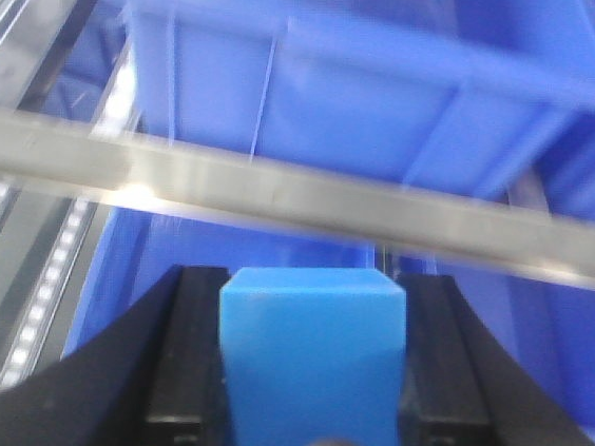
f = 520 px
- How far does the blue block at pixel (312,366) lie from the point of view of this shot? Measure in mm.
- 99 millimeters
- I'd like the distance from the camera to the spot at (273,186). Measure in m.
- 0.454 meters
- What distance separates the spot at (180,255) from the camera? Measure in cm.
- 87.5 centimeters
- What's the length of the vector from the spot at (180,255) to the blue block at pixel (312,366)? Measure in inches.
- 31.6 inches
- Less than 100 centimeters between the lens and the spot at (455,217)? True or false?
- true
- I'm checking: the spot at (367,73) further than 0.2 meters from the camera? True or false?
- true
